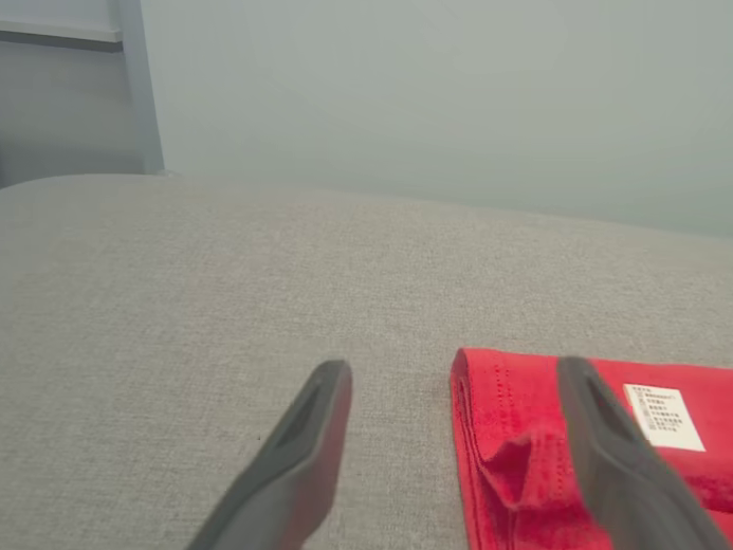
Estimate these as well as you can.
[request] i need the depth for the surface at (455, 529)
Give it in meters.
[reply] ~0.177 m
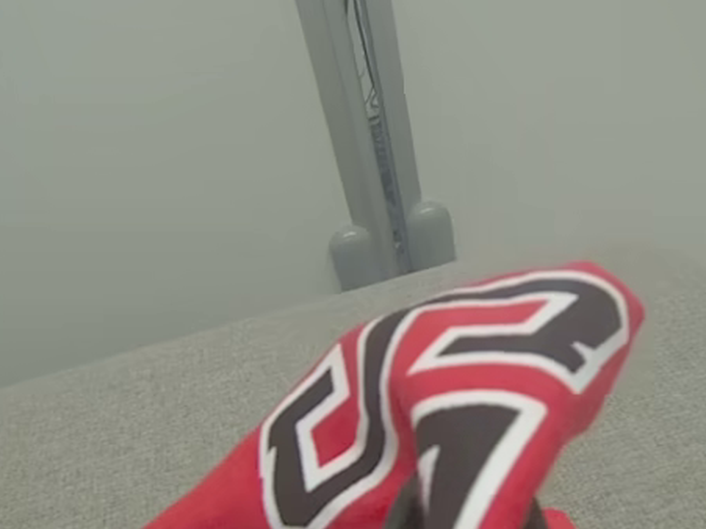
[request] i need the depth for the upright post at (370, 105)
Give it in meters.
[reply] ~0.611 m
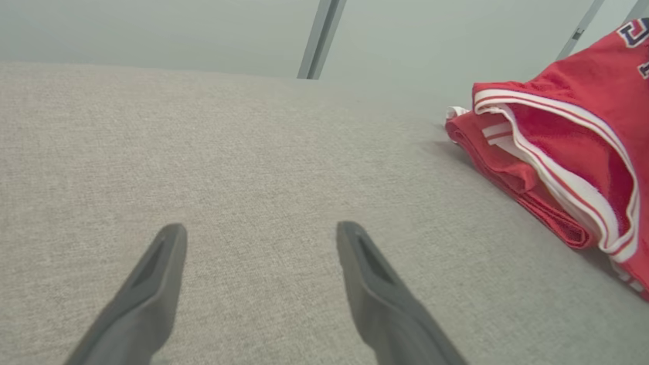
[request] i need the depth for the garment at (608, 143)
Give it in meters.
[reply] ~0.329 m
